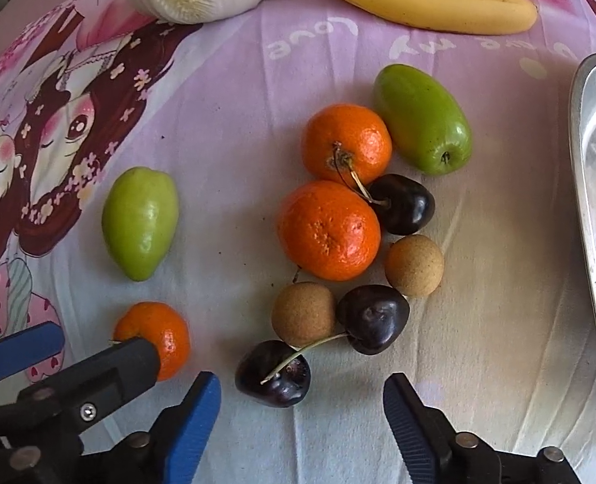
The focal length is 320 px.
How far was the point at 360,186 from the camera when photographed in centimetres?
12.0

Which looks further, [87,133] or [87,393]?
[87,133]

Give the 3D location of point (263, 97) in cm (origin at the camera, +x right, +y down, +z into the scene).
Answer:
(-1.8, -7.7, 15.5)

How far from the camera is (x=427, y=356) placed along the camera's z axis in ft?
0.397

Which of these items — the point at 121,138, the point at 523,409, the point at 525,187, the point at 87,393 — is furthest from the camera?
the point at 121,138

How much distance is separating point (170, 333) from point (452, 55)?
8.26 inches

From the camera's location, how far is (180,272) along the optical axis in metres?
0.148

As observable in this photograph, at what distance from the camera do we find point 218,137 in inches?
6.16

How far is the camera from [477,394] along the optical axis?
113 millimetres

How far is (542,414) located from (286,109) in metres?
0.199

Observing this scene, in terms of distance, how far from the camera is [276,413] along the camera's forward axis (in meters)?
0.127

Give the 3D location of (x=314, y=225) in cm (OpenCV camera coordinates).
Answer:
(0.6, -0.5, 10.7)

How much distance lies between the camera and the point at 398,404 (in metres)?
0.092

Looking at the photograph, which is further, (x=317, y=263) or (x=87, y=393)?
(x=317, y=263)

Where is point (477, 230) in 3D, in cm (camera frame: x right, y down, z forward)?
(8.1, -0.8, 12.8)

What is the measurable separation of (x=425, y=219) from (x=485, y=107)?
8.3 cm

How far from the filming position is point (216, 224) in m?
0.149

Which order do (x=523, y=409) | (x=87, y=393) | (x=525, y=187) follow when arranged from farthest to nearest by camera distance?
1. (x=525, y=187)
2. (x=523, y=409)
3. (x=87, y=393)

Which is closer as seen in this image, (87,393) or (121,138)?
(87,393)

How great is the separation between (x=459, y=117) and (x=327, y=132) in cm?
5.7

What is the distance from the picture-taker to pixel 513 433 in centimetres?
10.4

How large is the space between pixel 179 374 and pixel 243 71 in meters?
0.166

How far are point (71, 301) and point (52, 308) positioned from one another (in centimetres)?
2.3
